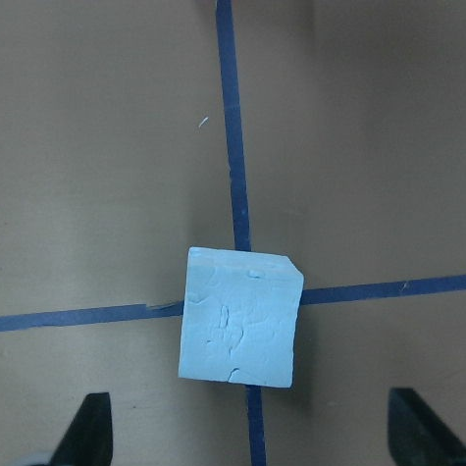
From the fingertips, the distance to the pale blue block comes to 7.9 centimeters.
